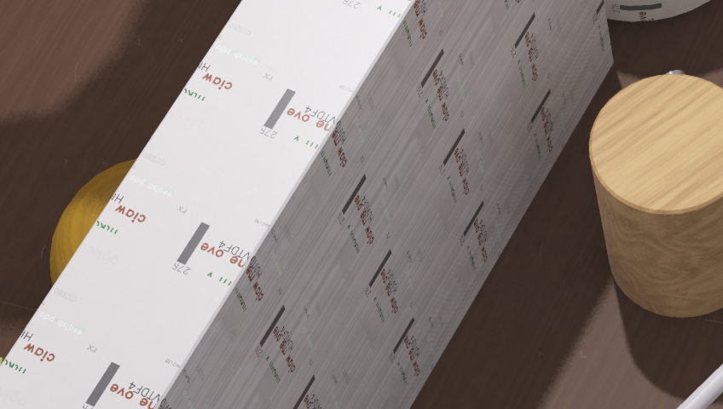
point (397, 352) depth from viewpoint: 89.6 centimeters
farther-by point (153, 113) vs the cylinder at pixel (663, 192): 14.6 centimeters
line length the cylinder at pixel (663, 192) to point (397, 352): 10.9 centimeters
